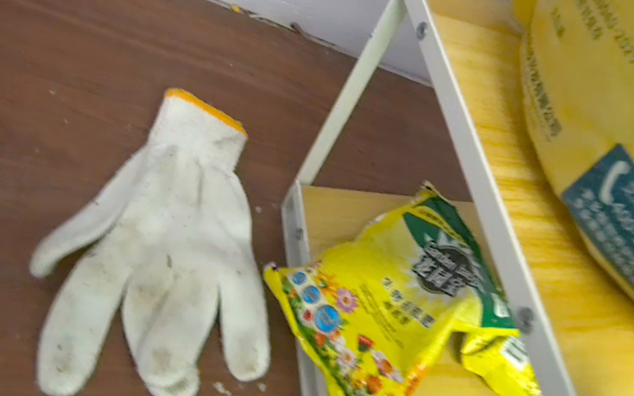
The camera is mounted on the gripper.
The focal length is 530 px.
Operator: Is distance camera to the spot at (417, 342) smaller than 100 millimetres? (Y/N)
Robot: N
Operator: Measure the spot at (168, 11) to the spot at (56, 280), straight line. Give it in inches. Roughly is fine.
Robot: about 10 inches
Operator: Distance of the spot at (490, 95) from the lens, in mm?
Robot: about 215 millimetres
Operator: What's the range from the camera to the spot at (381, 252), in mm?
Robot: about 345 millimetres
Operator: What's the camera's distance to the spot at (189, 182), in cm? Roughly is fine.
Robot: about 37 centimetres
